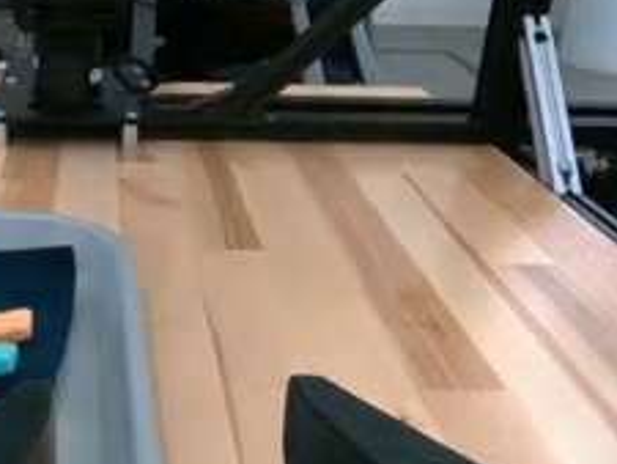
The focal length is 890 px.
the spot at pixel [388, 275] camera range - 55.1 centimetres.
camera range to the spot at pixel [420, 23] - 448.2 centimetres.
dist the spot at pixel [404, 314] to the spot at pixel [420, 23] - 413.1 centimetres.
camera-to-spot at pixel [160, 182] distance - 65.5 centimetres.
